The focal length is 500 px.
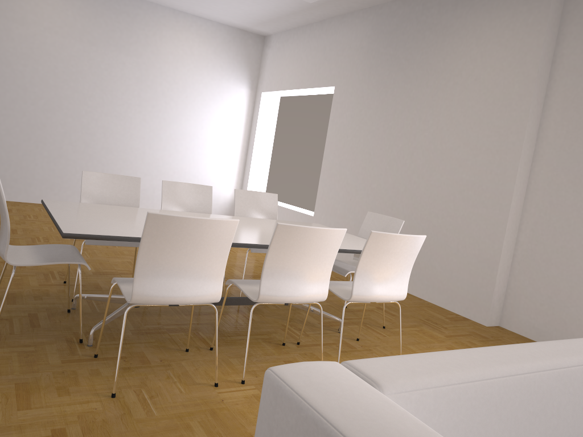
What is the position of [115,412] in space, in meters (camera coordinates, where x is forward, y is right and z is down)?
(2.32, -0.81, 0.94)

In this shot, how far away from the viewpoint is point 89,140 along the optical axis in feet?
26.8

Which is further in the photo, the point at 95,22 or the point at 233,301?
the point at 95,22

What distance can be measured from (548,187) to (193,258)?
3.58 meters

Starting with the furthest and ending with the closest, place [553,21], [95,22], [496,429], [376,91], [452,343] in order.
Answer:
[95,22]
[376,91]
[553,21]
[452,343]
[496,429]

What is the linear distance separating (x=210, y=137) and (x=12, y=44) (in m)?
3.38

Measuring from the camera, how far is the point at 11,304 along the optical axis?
346cm

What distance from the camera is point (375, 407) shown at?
89 cm

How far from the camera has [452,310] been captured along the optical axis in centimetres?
522

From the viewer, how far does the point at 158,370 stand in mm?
2817

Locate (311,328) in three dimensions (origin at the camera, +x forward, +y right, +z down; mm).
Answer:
(3959, 154, 947)

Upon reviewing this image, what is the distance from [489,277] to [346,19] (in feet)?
14.1

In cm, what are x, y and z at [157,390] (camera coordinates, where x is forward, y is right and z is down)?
(258, -69, 94)

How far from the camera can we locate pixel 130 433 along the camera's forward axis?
217 centimetres

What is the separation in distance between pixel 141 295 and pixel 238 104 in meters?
7.32

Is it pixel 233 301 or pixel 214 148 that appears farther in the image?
pixel 214 148

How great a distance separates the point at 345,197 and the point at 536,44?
3.03 m

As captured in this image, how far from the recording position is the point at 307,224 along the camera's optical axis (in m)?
4.63

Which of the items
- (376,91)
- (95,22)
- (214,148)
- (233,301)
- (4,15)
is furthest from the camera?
(214,148)

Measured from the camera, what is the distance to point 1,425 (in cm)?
208

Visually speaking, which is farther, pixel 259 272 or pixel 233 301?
pixel 259 272

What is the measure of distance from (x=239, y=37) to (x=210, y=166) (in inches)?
94.9

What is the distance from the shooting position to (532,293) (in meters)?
4.69
